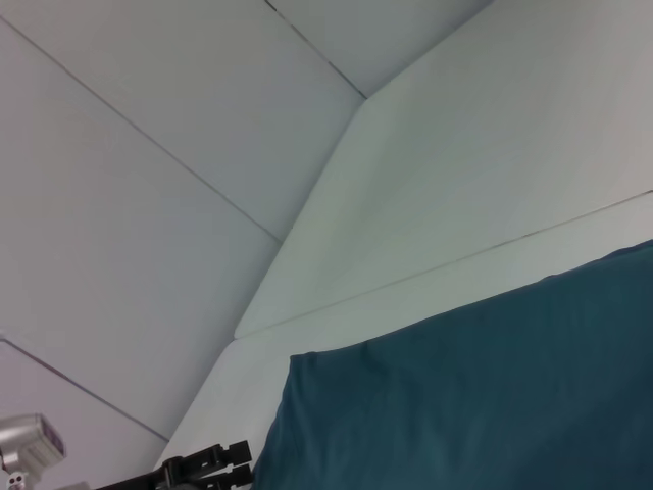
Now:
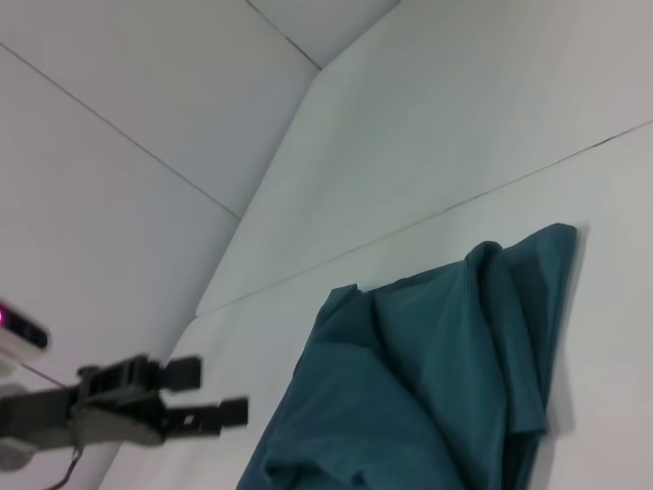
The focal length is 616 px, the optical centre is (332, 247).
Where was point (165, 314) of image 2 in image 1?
[204, 334]
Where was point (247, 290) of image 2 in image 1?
[287, 315]
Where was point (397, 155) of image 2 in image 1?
[443, 189]
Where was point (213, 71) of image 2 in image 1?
[261, 98]
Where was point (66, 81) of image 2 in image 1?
[122, 103]
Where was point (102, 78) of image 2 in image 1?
[156, 101]
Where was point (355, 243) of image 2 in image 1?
[399, 275]
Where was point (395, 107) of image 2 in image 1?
[442, 140]
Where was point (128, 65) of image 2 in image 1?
[180, 90]
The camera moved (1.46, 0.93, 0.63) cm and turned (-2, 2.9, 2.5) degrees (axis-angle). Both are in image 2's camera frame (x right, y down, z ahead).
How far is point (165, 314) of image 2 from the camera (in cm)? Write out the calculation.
Same point in image 1: (204, 334)
Lens distortion: small
Corrected for the turn = (204, 334) rotated by (2, -2.9, -2.5) degrees = (175, 319)
Disparity in x = 175 - 165 = 10 px
Pixels from centre = 175 - 332 = -157 px
Depth = (focal length * move right - pixels from centre * move ahead) / disparity = (616 * 1.46 - (-157) * 0.63) / 10 = (899.36 - (-98.91)) / 10 = 998.27 / 10 = 99.8 cm
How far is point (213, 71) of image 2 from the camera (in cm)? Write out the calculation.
Same point in image 1: (261, 98)
Lens distortion: small
Corrected for the turn = (261, 98) rotated by (2, -2.9, -2.5) degrees = (221, 78)
Disparity in x = 221 - 213 = 8 px, too small to triangulate
Estimated depth ~ 113.3 cm
